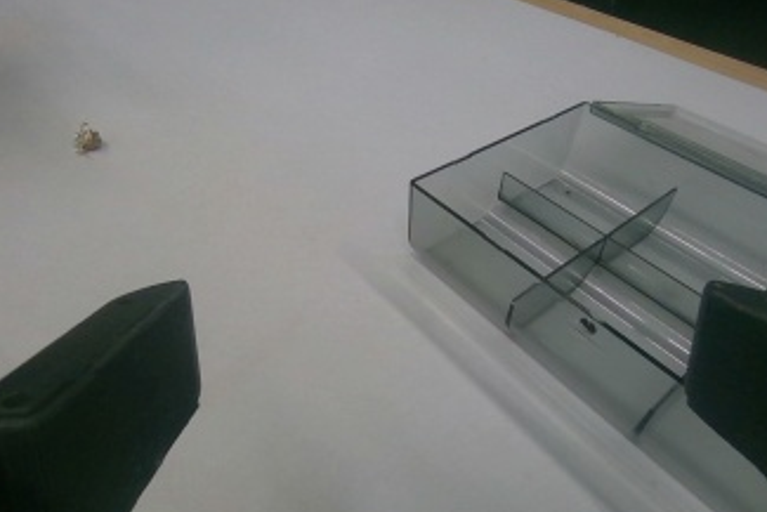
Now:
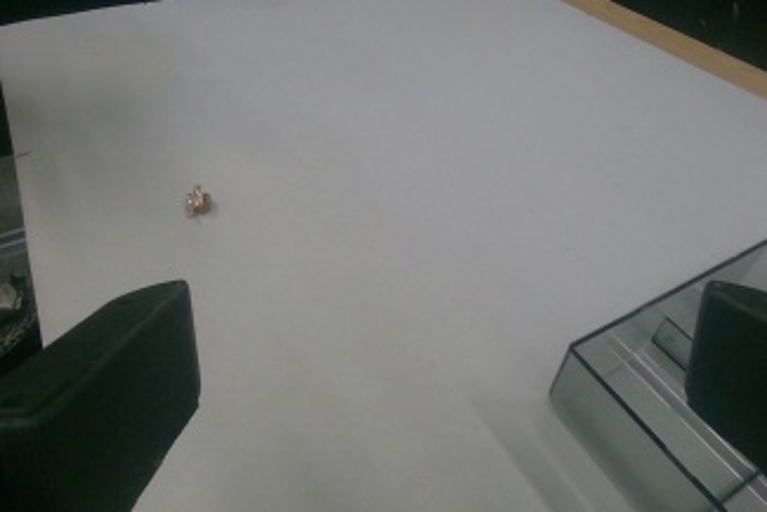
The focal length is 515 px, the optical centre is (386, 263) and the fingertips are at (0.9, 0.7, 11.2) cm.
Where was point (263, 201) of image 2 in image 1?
[150, 136]
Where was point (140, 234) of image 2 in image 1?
[30, 172]
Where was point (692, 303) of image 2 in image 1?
[524, 159]
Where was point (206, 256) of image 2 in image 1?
[98, 183]
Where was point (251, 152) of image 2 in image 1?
[137, 99]
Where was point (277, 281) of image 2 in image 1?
[167, 195]
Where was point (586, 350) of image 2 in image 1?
[430, 185]
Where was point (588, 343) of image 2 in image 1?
[429, 179]
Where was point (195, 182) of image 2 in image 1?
[82, 122]
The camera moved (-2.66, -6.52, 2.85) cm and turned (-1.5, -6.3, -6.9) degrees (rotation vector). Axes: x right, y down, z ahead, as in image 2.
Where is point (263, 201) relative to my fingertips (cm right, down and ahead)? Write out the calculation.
Match in image 1: (150, 136)
Lens distortion: small
Without the rotation = (150, 136) rotated by (1.5, 6.3, 6.9) degrees = (231, 104)
Shift in y = 104 - 201 = -97 px
Pixels from centre = 104 - 263 = -159 px
Depth = (focal length × move down - pixels from centre × move ahead) / shift = (515 × (-6.52) - (-159) × 2.85) / (-97) = (-3357.8 - (-453.15)) / (-97) = -2904.65 / (-97) = 29.9 cm
Right of the camera = (x - centre x) × depth / focal length = (263 - 386) × 29.9 / 515 = -7.1 cm
Down from the camera = (y - centre y) × depth / focal length = (201 - 263) × 29.9 / 515 = -3.6 cm
Offset = (right, down, depth) - fingertips = (-7.1, -3.6, 29.9) - (0.9, 0.7, 11.2) = (-8.0, -4.3, 18.7) cm
Would the fingertips close on that exact spot? no
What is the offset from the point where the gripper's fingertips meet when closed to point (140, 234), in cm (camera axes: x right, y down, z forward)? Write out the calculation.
Match in image 1: (30, 172)
Lens distortion: small
Without the rotation = (30, 172) rotated by (1.5, 6.3, 6.9) degrees = (119, 128)
Shift in y = 128 - 234 = -106 px
Pixels from centre = 128 - 263 = -135 px
Depth = (focal length × move down - pixels from centre × move ahead) / shift = (515 × (-6.52) - (-135) × 2.85) / (-106) = (-3357.8 - (-384.75)) / (-106) = -2973.05 / (-106) = 28.0 cm
Right of the camera = (x - centre x) × depth / focal length = (140 - 386) × 28.0 / 515 = -13.4 cm
Down from the camera = (y - centre y) × depth / focal length = (234 - 263) × 28.0 / 515 = -1.6 cm
Offset = (right, down, depth) - fingertips = (-13.4, -1.6, 28.0) - (0.9, 0.7, 11.2) = (-14.3, -2.3, 16.8) cm
Would the fingertips close on that exact spot? no
